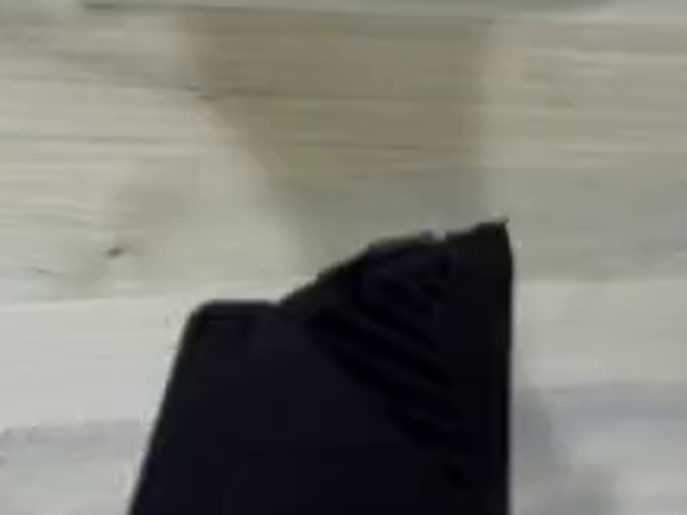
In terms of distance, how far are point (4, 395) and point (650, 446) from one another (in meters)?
0.23

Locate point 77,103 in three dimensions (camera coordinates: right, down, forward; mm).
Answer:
(-68, -41, 312)

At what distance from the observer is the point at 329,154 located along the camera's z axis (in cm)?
33.3

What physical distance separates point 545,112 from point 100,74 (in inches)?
4.91

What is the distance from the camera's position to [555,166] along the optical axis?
1.142 ft

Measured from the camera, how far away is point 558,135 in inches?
13.47

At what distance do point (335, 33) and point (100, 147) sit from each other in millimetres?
70

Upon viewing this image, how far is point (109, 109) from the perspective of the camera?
31.5cm

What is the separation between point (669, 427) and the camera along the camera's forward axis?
0.43 m

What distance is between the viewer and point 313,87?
0.32m

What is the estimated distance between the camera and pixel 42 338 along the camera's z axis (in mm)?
354

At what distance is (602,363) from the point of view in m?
0.40

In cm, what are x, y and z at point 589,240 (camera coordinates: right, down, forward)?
(8.0, -0.5, 36.7)

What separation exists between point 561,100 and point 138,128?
0.12 m

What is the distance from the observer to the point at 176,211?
0.34 meters

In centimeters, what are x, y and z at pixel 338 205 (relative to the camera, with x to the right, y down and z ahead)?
(-0.1, -1.6, 34.4)
